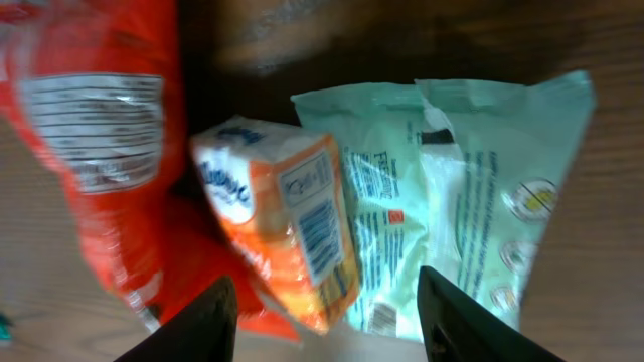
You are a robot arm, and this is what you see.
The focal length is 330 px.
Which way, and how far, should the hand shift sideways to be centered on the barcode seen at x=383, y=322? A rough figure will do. right by 3 centimetres
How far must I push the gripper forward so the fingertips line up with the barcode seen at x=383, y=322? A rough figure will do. roughly 3 centimetres
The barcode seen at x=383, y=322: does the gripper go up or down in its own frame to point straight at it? down
